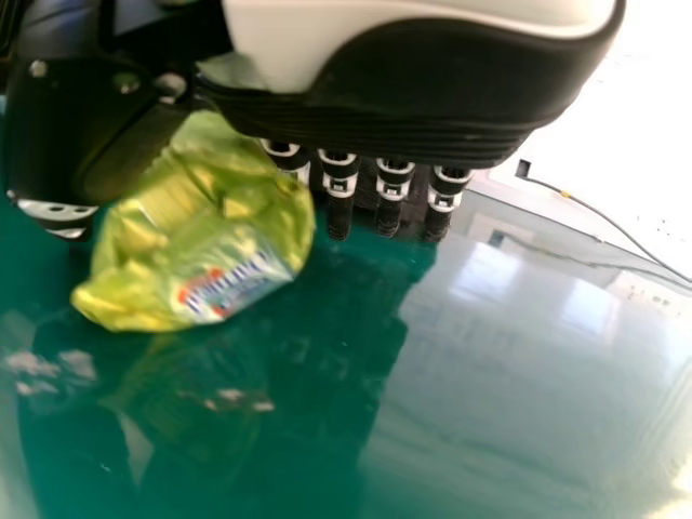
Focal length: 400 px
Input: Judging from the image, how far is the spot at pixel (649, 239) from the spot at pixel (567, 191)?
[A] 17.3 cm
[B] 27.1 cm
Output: [A]
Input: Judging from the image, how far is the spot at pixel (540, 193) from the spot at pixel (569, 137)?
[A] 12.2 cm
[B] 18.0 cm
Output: [A]
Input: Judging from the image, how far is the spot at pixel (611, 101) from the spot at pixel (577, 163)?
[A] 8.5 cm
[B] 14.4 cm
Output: [B]
